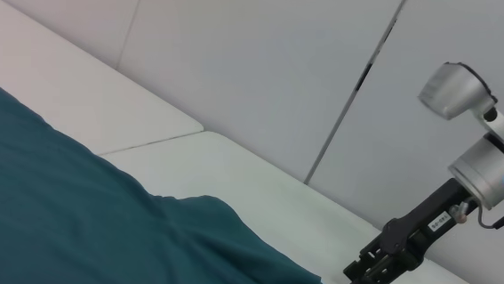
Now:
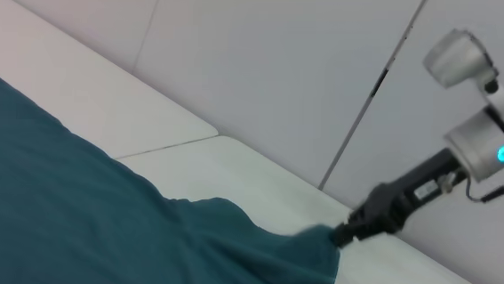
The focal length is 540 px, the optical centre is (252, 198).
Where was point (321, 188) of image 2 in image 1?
[307, 182]
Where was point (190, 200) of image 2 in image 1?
[177, 198]
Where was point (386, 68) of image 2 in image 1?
[370, 63]
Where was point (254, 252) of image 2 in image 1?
[240, 247]
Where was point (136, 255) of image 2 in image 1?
[120, 251]
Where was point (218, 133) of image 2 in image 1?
[203, 129]
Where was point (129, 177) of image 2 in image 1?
[113, 174]
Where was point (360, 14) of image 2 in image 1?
[344, 9]
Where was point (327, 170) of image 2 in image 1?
[313, 165]
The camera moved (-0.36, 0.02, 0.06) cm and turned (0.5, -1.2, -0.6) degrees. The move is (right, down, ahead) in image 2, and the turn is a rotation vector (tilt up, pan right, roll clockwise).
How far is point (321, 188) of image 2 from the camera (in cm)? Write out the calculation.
Same point in image 1: (307, 182)
Lens distortion: small
Without the rotation = (307, 182) rotated by (-0.5, 1.2, 0.6) degrees = (319, 187)
Shift in x = 319 − 321 = -2 px, too small to triangulate
Depth ≈ 84.0 cm
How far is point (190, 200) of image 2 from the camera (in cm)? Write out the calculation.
Same point in image 1: (177, 198)
Lens distortion: small
Without the rotation = (177, 198) rotated by (-0.5, 1.2, 0.6) degrees = (188, 202)
Shift in x = 188 − 190 = -2 px, too small to triangulate
Depth ≈ 60.7 cm
